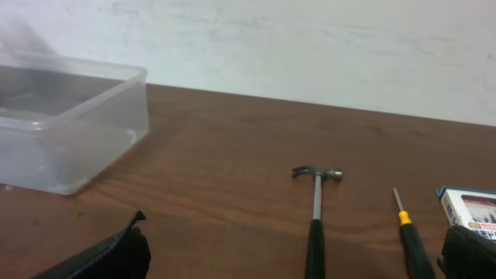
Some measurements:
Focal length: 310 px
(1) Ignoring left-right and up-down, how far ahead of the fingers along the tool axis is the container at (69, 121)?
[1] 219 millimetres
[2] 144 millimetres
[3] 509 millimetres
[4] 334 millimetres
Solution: [1]
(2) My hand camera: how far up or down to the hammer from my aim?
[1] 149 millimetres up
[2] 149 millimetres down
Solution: [2]
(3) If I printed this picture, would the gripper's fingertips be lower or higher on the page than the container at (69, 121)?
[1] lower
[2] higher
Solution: [1]
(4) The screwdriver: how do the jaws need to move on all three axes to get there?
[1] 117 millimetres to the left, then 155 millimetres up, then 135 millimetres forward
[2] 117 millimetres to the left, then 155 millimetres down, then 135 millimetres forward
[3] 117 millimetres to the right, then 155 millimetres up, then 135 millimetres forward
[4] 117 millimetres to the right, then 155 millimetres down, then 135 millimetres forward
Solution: [4]
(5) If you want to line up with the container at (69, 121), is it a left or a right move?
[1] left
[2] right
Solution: [1]
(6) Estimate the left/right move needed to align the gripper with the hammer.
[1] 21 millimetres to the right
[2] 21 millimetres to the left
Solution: [1]
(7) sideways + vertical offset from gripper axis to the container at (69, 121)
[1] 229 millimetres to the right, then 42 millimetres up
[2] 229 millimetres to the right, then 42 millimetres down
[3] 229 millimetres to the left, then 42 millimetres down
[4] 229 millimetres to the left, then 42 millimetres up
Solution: [3]
